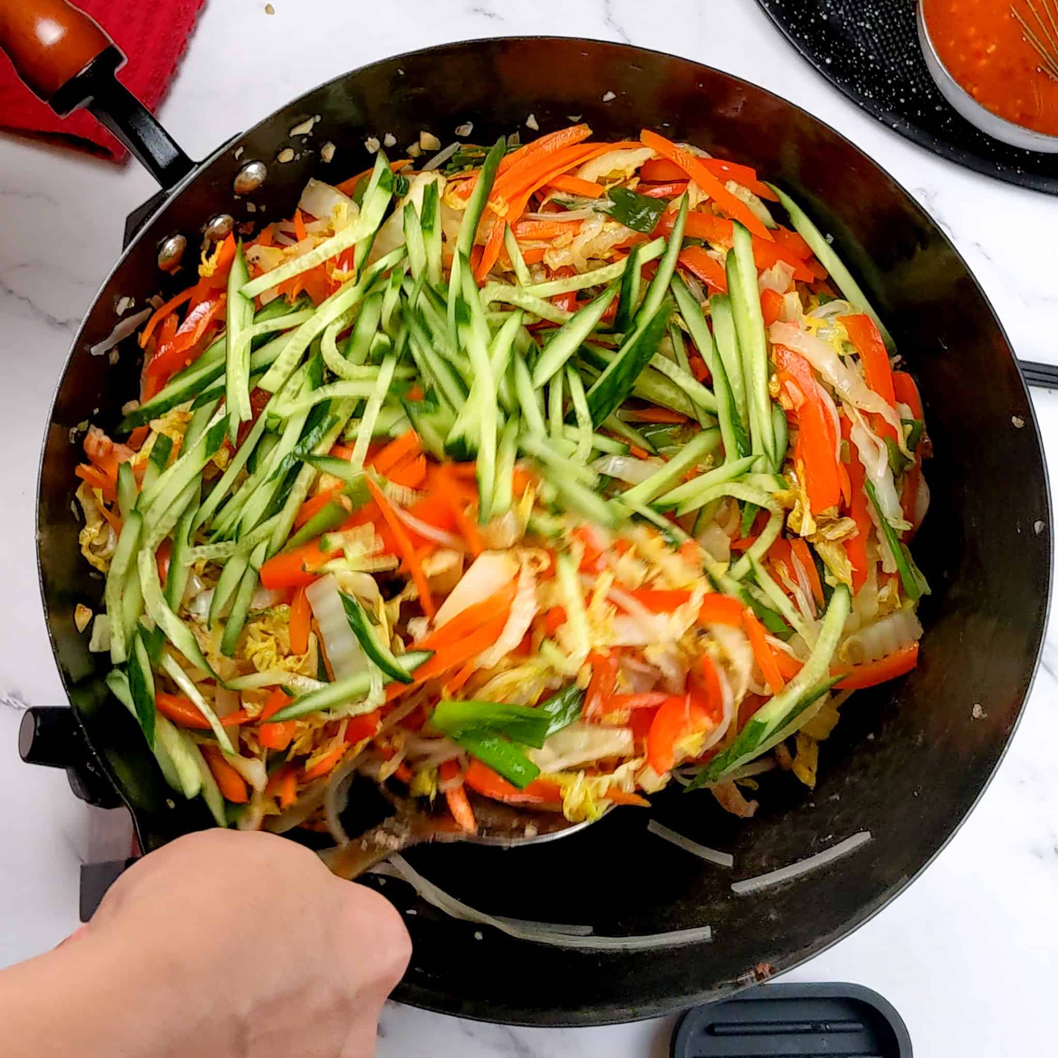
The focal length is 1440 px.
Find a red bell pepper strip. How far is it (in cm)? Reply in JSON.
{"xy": [856, 511], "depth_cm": 48.4}
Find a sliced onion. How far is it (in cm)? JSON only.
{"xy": [542, 929], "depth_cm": 49.6}
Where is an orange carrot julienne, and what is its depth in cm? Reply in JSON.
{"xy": [404, 547], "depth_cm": 45.0}
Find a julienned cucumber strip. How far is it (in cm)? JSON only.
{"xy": [750, 342], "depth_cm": 47.4}
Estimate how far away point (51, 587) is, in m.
0.47
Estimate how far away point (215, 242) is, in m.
0.50
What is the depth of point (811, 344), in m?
0.48
